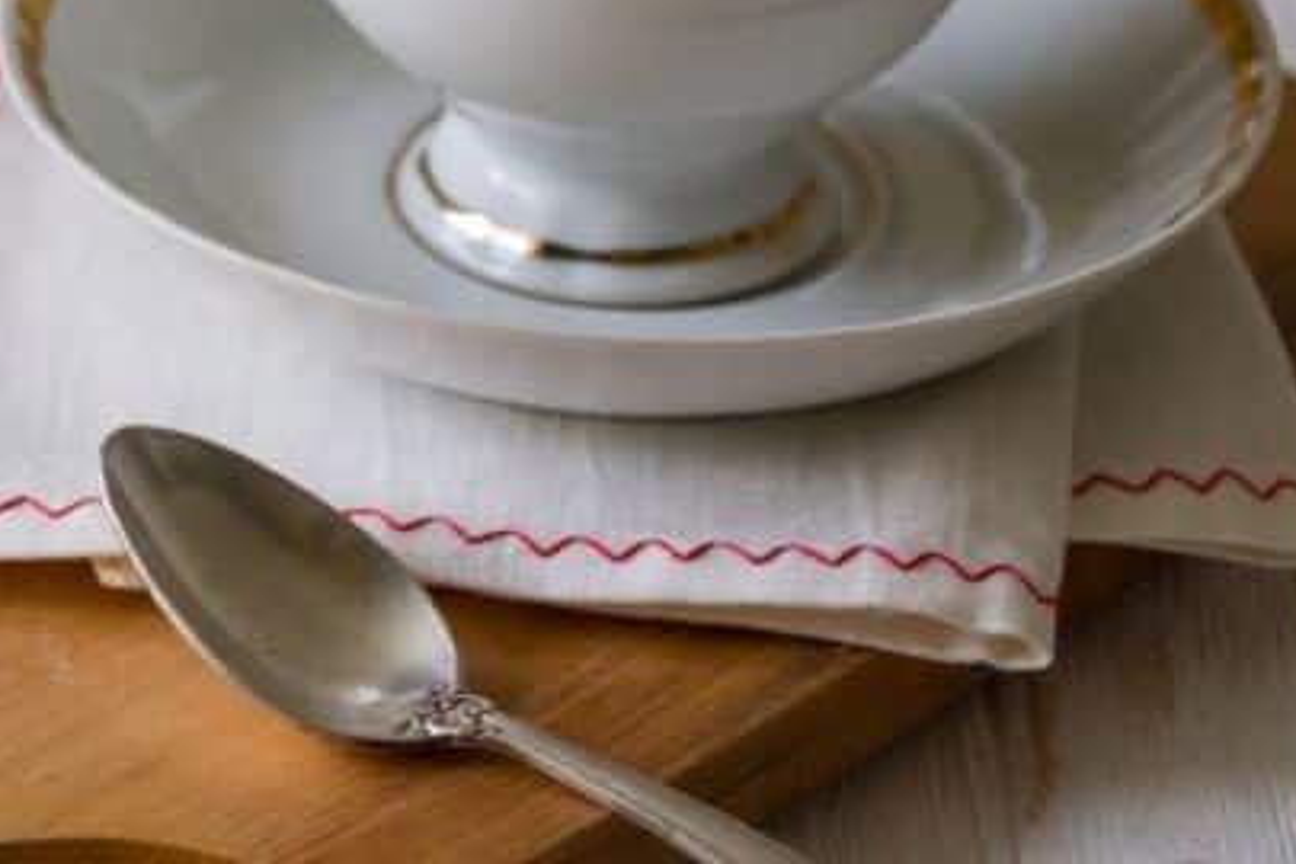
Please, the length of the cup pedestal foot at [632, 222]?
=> Around 0.05 m
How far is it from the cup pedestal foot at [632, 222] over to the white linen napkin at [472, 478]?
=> Around 0.05 m
